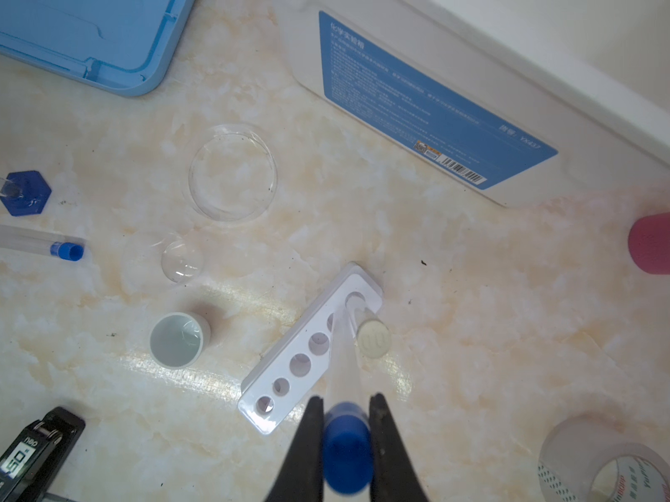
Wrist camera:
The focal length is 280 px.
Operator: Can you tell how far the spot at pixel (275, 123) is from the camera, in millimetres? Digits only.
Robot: 295
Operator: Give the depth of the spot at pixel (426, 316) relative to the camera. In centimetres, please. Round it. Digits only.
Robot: 29
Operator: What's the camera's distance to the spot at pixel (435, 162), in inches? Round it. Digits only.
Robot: 11
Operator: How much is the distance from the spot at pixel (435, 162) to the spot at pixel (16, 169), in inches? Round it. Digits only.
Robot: 16
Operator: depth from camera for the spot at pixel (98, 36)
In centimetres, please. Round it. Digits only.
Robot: 29
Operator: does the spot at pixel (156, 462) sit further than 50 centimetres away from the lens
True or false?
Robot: False
